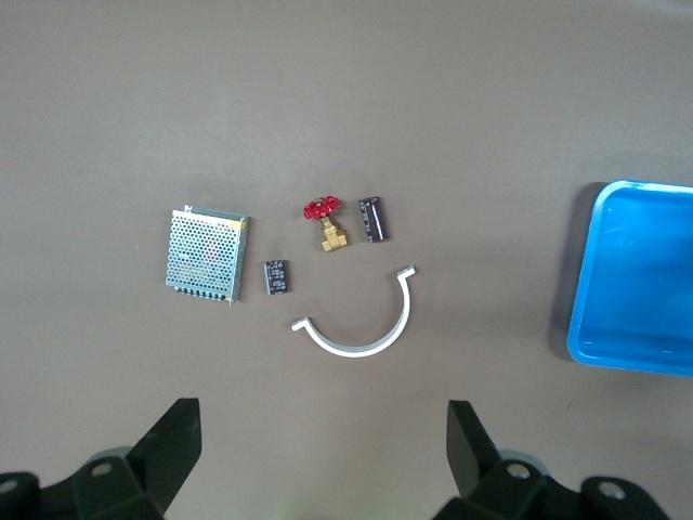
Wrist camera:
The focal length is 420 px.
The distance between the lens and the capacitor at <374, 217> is 58.5 centimeters.
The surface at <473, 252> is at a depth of 61.2 centimeters.
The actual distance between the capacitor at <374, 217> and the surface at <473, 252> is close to 15.7 centimeters.
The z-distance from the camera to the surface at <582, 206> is 59.4 centimeters.
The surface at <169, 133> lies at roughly 60.4 centimeters from the camera.
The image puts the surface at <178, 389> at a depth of 66.9 centimeters.
